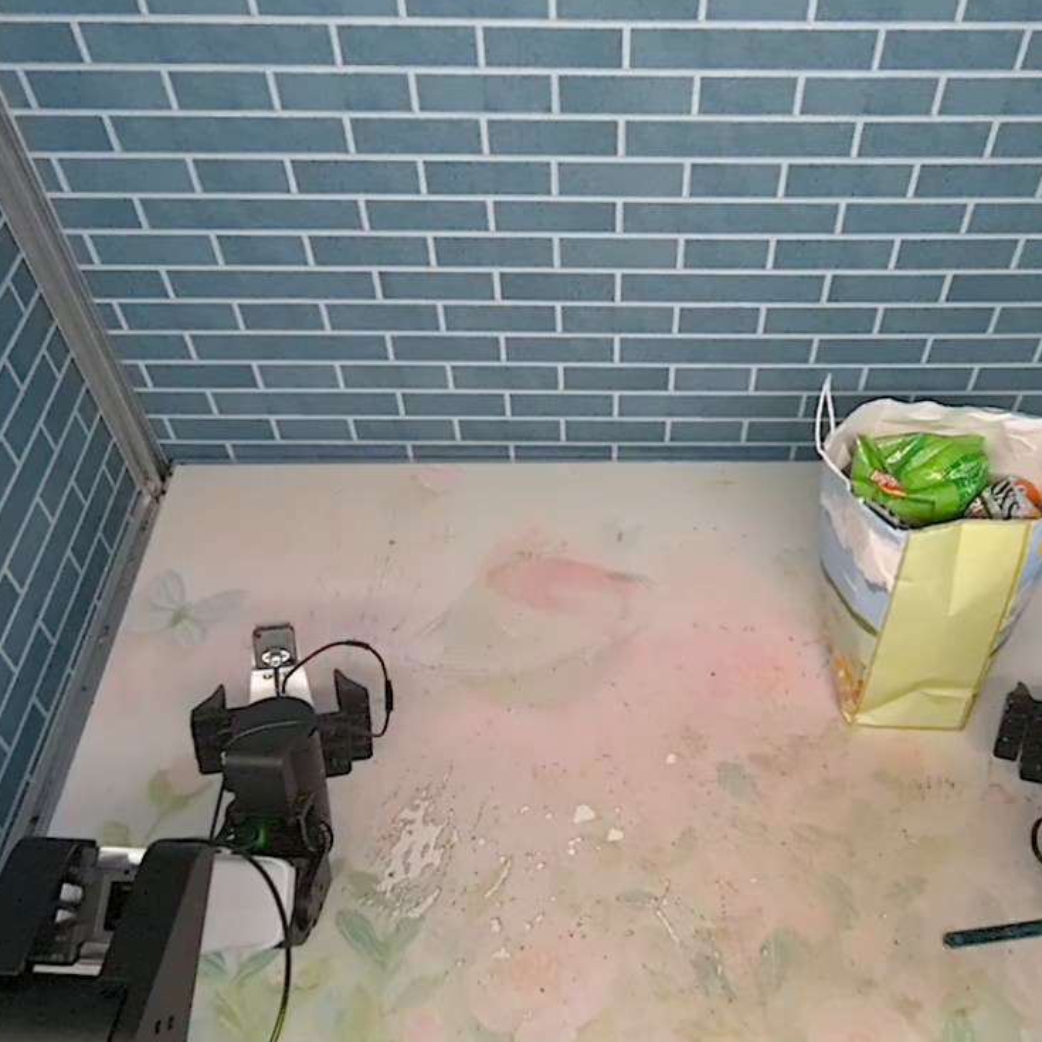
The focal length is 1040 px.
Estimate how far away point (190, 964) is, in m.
0.50
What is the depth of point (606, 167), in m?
0.99
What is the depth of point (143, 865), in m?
0.50
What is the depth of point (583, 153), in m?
0.99
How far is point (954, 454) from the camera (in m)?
0.95
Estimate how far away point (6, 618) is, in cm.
99.3
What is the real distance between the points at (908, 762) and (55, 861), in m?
0.74
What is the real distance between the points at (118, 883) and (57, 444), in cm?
71.6
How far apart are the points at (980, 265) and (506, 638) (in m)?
0.62
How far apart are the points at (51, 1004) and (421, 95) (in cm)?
78.5
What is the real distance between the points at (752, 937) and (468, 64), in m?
0.80
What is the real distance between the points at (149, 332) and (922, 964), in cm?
100.3
